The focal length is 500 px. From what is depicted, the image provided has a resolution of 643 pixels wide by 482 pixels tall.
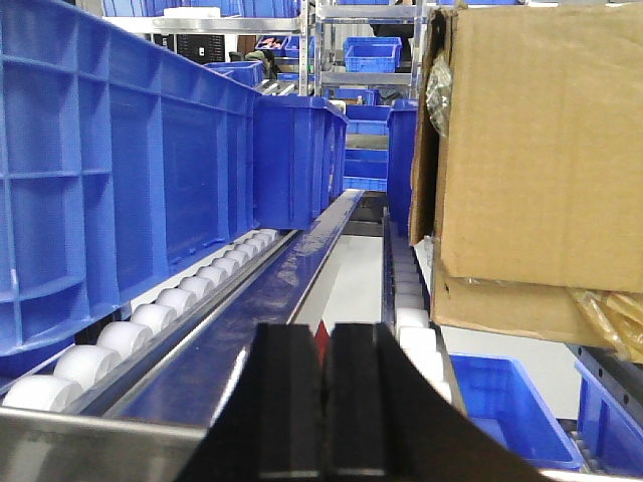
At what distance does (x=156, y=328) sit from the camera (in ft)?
1.067

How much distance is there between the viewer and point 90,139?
0.275m

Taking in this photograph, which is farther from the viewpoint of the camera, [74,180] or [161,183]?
[161,183]

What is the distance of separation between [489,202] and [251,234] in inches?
14.96

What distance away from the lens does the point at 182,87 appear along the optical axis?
1.268 ft

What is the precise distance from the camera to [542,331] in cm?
31.0

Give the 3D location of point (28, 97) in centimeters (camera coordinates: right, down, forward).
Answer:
(-13.6, -6.0, 23.5)

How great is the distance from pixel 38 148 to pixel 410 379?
0.745 ft

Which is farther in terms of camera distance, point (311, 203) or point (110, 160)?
point (311, 203)

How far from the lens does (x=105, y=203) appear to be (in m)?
0.293

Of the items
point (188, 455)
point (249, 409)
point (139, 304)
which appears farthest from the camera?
point (139, 304)

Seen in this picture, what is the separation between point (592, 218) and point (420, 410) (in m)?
0.251

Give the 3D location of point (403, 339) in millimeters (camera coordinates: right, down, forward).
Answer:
(55, 75, 330)

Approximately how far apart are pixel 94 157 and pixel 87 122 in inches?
0.78

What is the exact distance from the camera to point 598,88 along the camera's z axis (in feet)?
0.895

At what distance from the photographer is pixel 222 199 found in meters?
0.513

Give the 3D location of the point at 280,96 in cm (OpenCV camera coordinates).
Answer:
(-4.9, -16.1, 61.9)

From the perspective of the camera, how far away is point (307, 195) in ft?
2.139

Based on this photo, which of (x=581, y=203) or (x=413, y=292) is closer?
(x=581, y=203)

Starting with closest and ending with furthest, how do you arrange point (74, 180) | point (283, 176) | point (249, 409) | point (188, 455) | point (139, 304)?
point (249, 409) → point (188, 455) → point (74, 180) → point (139, 304) → point (283, 176)

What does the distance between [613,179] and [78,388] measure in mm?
303

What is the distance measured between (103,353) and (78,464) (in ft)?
0.272

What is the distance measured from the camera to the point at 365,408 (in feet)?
0.267
